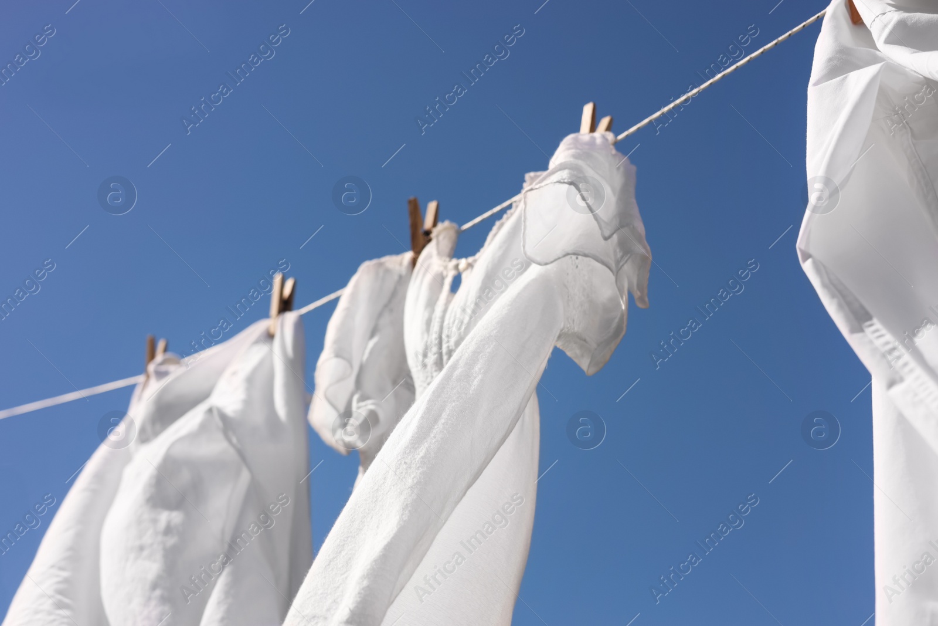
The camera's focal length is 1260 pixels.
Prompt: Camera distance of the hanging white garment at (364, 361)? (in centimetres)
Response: 122.0cm

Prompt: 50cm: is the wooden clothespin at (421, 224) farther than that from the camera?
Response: yes

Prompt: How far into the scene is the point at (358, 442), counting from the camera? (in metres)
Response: 1.175m

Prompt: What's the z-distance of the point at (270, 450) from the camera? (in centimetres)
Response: 123.8cm

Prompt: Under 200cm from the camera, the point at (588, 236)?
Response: yes

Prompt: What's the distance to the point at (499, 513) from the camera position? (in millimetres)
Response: 1056mm

